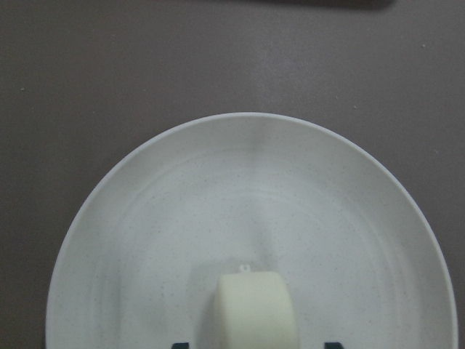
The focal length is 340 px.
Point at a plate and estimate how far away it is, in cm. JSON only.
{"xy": [267, 192], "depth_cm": 20.7}
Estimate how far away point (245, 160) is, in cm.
20.8
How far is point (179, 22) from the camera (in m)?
0.25
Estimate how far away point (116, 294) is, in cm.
17.7
